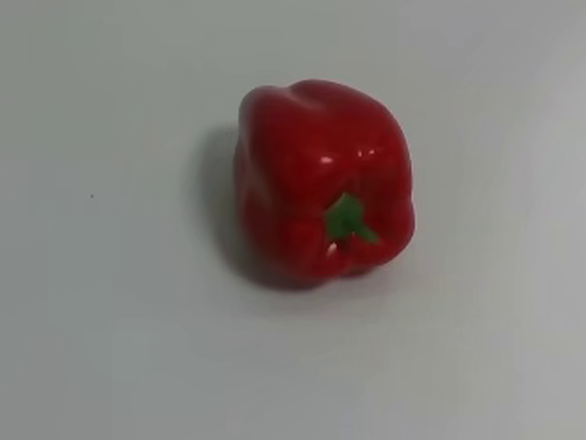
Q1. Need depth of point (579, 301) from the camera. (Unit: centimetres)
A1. The distance from the camera to point (579, 301) is 46.0 centimetres.

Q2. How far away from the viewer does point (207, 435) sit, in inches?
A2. Looking through the camera, point (207, 435) is about 16.2 inches away.

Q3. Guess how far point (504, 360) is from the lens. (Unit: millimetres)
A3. The range from the camera to point (504, 360) is 440 millimetres.

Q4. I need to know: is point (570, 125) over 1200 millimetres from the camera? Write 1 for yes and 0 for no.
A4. 0

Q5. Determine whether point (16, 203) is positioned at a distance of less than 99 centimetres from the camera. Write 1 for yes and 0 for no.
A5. 1

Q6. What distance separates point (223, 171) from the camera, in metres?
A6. The z-distance from the camera to point (223, 171) is 0.491 metres.

